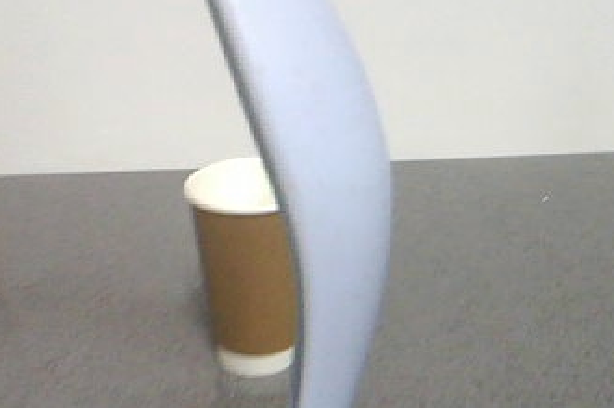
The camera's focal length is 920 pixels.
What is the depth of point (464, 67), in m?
0.94
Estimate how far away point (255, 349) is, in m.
0.61
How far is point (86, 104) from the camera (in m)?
0.94
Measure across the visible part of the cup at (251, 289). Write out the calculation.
Physical size ≈ 14.7 cm
Endpoints: (225, 160), (268, 373)
Size in pixels = √((268 − 225)² + (373 − 160)²) = 217 px
